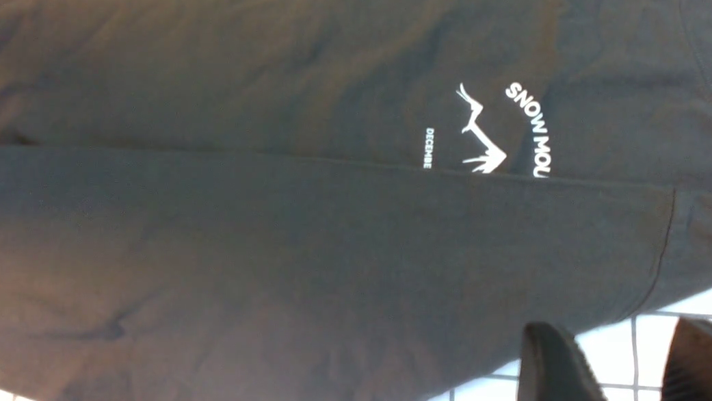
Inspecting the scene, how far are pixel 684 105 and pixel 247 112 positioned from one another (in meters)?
0.254

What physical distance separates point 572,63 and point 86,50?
0.296 metres

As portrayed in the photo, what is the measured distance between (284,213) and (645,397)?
21.6 cm

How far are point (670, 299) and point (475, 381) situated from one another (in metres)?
0.114

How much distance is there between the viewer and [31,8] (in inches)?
16.02

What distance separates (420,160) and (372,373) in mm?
121

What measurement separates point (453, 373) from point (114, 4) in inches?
11.93

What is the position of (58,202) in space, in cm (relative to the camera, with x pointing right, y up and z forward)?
(-17.3, -0.1, 37.3)

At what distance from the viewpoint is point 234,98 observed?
375mm

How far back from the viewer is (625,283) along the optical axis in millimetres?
328

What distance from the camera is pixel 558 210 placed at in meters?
0.341

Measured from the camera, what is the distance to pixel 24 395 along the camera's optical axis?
1.141ft

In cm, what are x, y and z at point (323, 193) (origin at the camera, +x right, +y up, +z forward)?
(-1.9, 0.4, 35.5)

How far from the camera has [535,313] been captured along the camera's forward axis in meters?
0.328

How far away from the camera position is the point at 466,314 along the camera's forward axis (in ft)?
1.087

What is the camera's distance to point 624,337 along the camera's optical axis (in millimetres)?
323

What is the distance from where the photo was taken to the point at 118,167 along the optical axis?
37.5 centimetres

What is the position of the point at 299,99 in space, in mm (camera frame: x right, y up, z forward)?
(-33, 60, 371)
